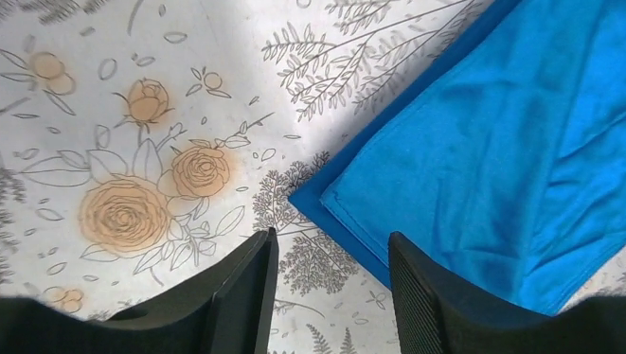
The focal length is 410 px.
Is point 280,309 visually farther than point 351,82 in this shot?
Yes

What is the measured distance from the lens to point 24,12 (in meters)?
0.16

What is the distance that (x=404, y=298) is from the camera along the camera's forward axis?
107 millimetres

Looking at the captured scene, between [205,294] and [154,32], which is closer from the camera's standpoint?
[205,294]

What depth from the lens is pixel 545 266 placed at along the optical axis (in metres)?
0.30

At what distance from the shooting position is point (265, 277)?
0.12m

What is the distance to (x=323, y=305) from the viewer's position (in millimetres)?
251

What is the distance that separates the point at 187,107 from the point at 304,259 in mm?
106

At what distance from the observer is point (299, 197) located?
0.22 meters

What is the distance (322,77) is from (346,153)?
1.67 inches

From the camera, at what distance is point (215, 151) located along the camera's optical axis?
0.653ft

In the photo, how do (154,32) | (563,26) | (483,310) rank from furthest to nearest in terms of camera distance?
1. (563,26)
2. (154,32)
3. (483,310)

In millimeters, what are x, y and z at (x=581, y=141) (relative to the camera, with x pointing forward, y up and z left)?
(260, 24, -179)

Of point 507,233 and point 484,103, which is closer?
point 484,103

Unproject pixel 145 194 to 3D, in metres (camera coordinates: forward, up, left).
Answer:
(0.197, -0.008, 0.079)

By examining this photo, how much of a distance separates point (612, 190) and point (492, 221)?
0.11 m

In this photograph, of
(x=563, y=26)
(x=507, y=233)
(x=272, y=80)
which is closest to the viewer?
(x=272, y=80)

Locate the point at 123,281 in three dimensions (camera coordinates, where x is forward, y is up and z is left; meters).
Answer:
(0.208, -0.053, 0.095)

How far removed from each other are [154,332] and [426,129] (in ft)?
0.64

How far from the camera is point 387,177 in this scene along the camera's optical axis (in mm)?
231

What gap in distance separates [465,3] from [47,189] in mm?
220

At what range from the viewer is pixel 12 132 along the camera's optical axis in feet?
0.57

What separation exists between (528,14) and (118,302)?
10.29 inches
